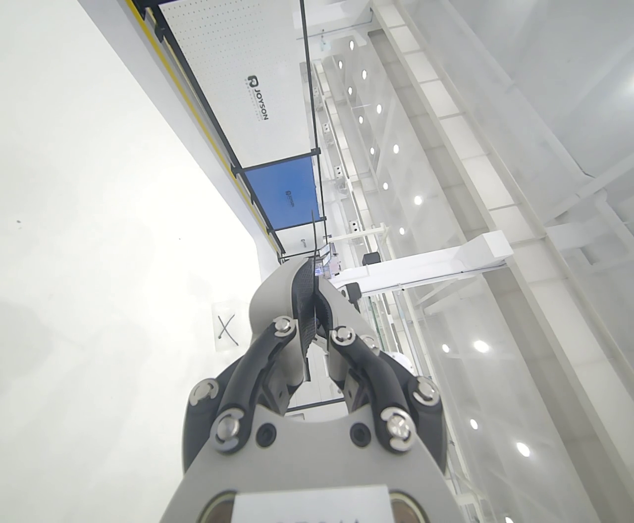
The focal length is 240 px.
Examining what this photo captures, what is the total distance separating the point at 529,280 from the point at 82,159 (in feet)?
14.115

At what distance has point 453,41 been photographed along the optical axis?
382.6cm

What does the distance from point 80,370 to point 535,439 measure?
5108 millimetres

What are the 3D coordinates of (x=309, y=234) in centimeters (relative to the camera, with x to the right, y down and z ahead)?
(-6.8, -69.4, 374.6)

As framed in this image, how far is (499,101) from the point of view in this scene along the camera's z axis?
3409mm

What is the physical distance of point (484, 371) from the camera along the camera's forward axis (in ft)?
13.022

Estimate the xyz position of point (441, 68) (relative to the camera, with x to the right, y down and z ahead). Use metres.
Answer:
(2.441, -3.995, 4.204)

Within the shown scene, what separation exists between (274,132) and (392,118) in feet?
14.585

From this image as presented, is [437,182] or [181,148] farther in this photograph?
[437,182]

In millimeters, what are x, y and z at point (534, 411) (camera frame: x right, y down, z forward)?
(3215, 1983, 3145)

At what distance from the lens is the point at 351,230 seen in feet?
20.085

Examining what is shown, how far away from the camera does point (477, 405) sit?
163.73 inches

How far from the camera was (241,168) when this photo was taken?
2542mm

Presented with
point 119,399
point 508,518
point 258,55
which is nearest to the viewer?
point 119,399

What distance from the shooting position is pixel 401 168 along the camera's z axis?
212.28 inches

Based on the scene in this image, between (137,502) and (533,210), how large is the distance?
4730 mm

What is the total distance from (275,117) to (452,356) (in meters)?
5.310

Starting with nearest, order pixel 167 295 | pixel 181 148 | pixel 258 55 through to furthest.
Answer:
pixel 167 295
pixel 181 148
pixel 258 55

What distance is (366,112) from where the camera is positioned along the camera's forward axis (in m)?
5.855

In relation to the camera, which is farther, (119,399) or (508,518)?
(508,518)

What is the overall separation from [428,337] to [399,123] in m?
5.119

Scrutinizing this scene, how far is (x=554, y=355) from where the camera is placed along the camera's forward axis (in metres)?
2.918

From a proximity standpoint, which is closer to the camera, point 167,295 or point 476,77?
point 167,295
